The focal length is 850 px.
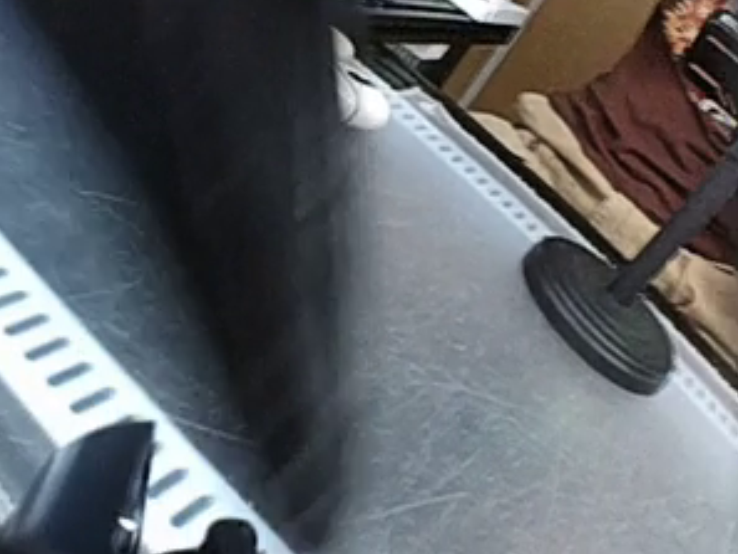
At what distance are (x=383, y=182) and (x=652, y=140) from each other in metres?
0.497

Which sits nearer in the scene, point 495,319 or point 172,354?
point 172,354

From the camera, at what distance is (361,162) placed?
0.465m

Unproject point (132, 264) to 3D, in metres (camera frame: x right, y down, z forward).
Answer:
(-0.083, -0.005, 0.294)

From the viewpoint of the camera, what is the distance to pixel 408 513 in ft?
0.921

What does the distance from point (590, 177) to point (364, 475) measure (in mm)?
639

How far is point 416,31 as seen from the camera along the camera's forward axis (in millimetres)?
720

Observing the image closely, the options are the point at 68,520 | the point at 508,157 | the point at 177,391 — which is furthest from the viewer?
the point at 508,157

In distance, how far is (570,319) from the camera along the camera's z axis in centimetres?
44.9

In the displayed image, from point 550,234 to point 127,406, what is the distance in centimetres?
37.4

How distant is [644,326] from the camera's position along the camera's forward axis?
1.613ft

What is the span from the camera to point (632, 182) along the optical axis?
87.5cm

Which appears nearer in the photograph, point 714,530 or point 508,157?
point 714,530

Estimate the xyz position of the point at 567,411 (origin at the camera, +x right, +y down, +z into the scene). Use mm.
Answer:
(96, 62, 397)

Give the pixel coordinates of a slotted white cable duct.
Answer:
(11,331)

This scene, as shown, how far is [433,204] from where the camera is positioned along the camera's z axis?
0.477 metres

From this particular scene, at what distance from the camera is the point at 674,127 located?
2.757 feet
